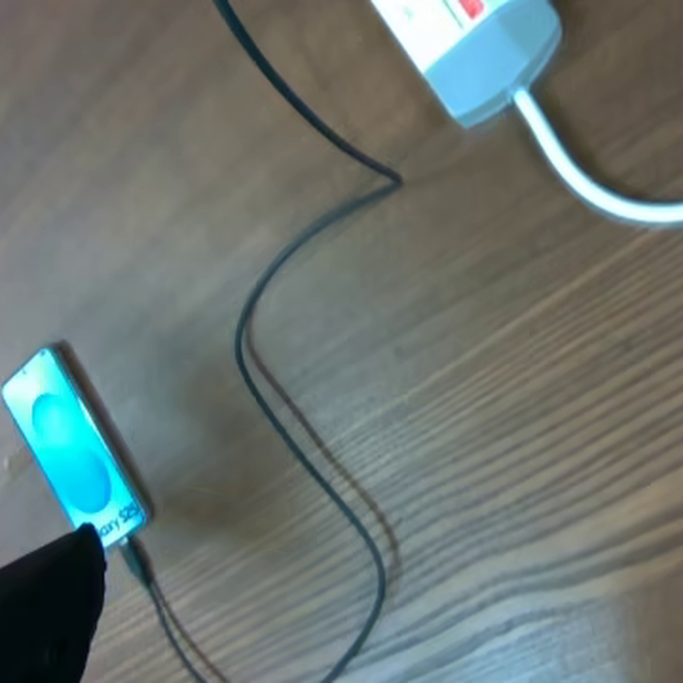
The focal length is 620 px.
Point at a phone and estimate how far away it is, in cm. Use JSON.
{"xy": [59, 425], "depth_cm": 43.8}
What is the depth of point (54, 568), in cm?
8.1
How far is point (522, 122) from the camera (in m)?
0.310
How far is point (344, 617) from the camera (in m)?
0.382
